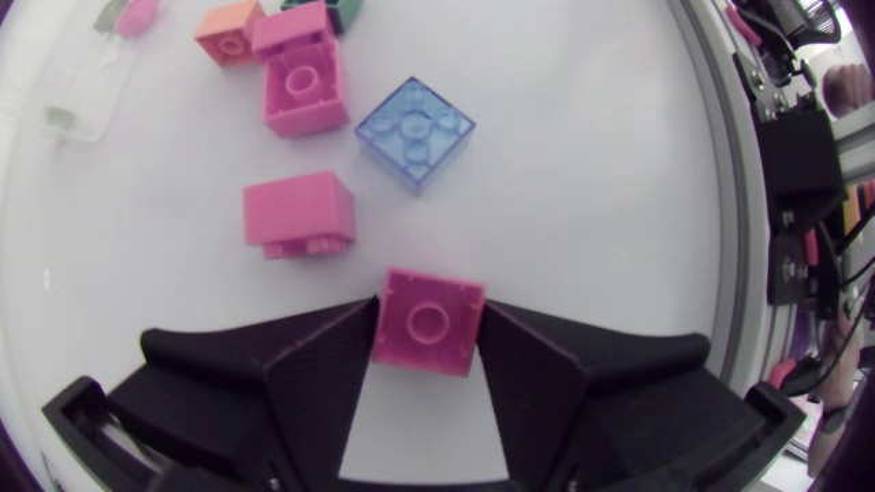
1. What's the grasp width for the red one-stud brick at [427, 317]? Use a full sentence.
For the red one-stud brick at [427, 317], the width is 3.0 cm.
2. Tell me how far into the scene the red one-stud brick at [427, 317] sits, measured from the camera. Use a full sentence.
The camera is separated from the red one-stud brick at [427, 317] by 9.1 cm.
